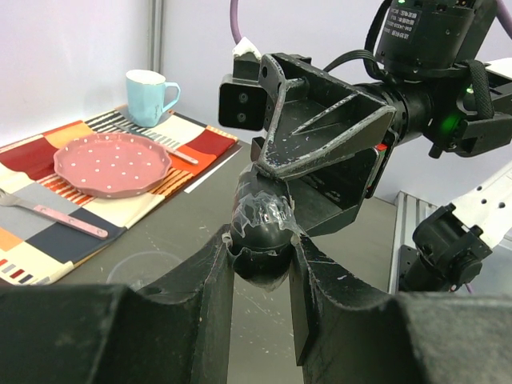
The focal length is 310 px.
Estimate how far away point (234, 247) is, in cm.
11.2
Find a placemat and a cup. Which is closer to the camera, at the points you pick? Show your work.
Placemat: at (42, 250), depth ~ 41.2 cm
Cup: at (146, 86), depth ~ 66.2 cm
Depths: 41.2 < 66.2
Closer: placemat
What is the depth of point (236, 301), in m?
0.420
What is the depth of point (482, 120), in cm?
24.0
